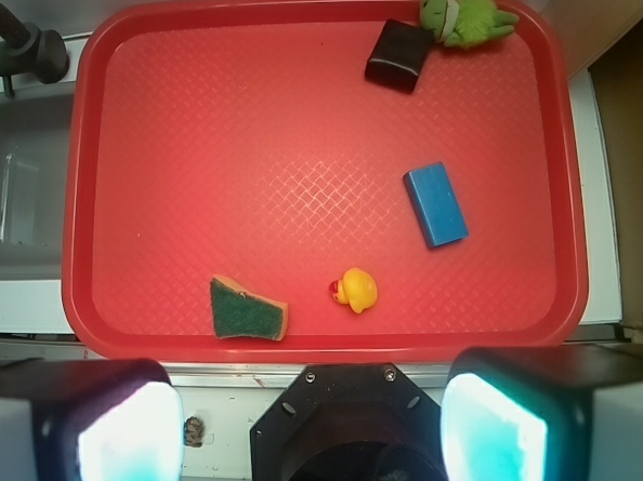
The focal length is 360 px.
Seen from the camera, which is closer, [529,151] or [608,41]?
[608,41]

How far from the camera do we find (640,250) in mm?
271

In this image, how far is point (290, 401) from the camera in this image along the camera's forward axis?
0.258 meters

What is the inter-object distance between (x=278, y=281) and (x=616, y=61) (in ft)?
1.093

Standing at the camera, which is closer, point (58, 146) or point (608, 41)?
point (608, 41)

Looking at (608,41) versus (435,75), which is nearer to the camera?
(608,41)

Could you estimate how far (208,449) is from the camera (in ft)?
0.872

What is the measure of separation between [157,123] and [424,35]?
0.231m

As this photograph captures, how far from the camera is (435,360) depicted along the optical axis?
0.264 metres

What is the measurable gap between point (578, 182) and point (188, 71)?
0.331 metres

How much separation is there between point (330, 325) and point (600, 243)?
23.6cm

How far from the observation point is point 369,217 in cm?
29.2

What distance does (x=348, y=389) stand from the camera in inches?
10.19

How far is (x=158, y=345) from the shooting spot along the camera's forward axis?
0.266m

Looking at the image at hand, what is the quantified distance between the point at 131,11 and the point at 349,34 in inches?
7.51

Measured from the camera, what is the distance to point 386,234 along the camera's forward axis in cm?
29.1

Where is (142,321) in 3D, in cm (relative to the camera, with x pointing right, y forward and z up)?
(-14.3, 27.4, -6.5)

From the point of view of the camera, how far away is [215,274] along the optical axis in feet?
0.921

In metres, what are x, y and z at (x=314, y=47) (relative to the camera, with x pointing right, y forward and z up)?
(-0.006, 0.306, 0.166)

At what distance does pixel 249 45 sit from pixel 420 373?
0.305m

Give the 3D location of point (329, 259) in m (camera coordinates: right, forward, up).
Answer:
(0.007, 0.286, -0.015)
